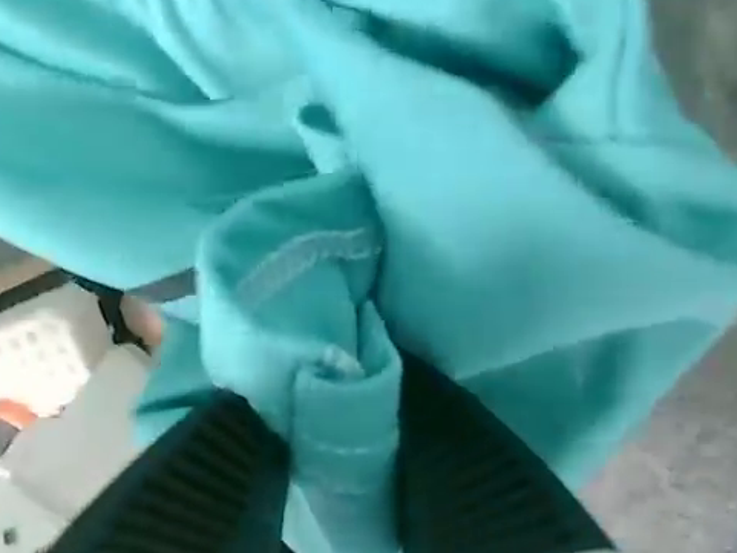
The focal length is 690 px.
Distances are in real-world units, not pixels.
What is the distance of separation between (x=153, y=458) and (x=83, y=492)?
13.8cm

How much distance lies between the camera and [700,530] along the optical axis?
0.722 feet

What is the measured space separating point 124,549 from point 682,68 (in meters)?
0.125

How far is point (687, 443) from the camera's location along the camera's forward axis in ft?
0.647

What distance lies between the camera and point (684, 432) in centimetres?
19.5

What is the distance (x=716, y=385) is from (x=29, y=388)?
22.0 cm

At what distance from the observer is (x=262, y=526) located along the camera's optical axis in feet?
0.325

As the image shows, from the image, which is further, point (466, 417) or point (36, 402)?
point (36, 402)

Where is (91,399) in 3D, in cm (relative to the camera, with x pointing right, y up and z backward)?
(-9.0, -4.0, -23.0)

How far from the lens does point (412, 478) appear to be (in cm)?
10.1

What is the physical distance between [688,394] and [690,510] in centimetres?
5.3

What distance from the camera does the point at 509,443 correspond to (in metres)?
0.103

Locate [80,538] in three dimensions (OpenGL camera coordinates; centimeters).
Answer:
(-3.3, -3.0, -8.3)

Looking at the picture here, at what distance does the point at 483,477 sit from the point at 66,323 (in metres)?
0.166

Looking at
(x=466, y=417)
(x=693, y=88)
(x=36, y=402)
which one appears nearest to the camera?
(x=466, y=417)

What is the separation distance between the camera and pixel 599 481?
0.219 m

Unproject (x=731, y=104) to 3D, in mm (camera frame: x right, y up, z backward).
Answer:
(72, 34, -134)

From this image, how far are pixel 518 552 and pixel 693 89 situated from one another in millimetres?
98

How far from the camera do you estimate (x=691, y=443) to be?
197 mm

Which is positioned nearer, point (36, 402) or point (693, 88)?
point (693, 88)

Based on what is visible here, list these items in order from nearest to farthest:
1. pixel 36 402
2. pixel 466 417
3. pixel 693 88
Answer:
pixel 466 417, pixel 693 88, pixel 36 402

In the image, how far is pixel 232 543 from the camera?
88 millimetres
